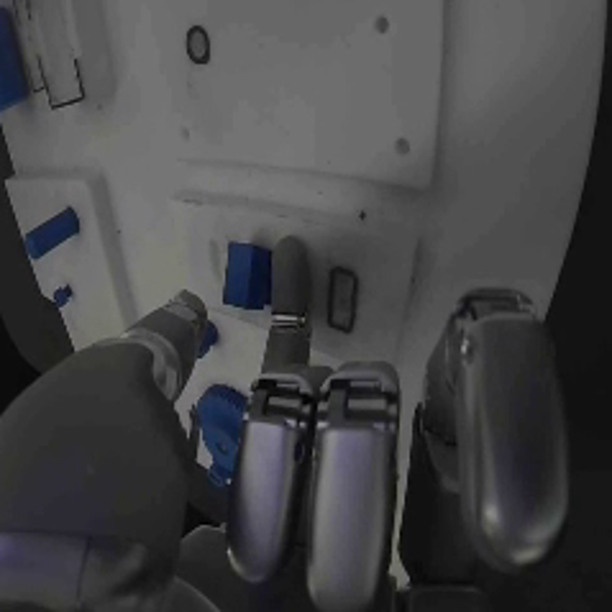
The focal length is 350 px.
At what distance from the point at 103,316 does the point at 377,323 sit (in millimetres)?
201

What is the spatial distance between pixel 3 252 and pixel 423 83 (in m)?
0.475

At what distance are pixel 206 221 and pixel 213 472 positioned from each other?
0.505 feet

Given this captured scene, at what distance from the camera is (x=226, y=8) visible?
10.5 centimetres

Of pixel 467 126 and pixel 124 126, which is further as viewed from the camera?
pixel 124 126

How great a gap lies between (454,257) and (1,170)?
1.260 ft

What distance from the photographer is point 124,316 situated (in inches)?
8.61

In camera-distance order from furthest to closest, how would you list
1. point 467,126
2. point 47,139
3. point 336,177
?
point 47,139 → point 336,177 → point 467,126

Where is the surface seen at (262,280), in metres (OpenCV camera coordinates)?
(-0.018, -0.009, 0.142)

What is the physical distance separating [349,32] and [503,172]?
0.059 m

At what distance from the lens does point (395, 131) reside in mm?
106

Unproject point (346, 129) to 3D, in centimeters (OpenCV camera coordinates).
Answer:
(1.5, -4.7, 11.1)

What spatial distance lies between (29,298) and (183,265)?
32.1 centimetres

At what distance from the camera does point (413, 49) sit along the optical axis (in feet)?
0.303

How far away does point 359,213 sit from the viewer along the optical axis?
0.131 m

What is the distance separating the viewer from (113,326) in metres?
0.228

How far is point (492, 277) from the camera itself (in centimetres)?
11.9

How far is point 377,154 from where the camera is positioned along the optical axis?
11.1 centimetres

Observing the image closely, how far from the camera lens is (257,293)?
14.1cm

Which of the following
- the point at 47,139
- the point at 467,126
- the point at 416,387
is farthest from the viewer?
the point at 47,139

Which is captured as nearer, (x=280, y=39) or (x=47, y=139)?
(x=280, y=39)

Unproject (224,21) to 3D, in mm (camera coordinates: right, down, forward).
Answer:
(-25, -83, 108)

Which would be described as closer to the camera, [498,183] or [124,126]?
[498,183]
